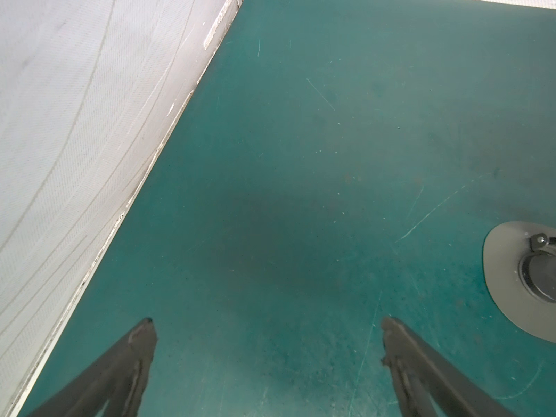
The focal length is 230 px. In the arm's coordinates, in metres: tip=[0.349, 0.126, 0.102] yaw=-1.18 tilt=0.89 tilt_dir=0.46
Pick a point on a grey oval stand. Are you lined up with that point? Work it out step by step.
Grey oval stand: pixel (505, 245)
Where the gripper would land, going straight down: (278, 327)
Offset right in the picture ≈ 0.186 m
Offset up in the picture ≈ 0.055 m
Picture right, in the arm's axes = (cos(yaw), sin(yaw)) = (cos(-1.18), sin(-1.18)) = (0.381, -0.925)
Picture up, in the arm's axes = (-sin(yaw), cos(yaw)) = (0.925, 0.381)
Move = offset right · picture right + offset up · picture up = 0.186 · (0.381, -0.925) + 0.055 · (0.925, 0.381) = (0.122, -0.151) m
Goal = tip + move = (0.349, 0.126) + (0.122, -0.151) = (0.471, -0.025) m
Distance to move = √(0.122² + (-0.151)²) = 0.194 m
Lined up (within 0.02 m)? 0.194 ≥ 0.02, so no
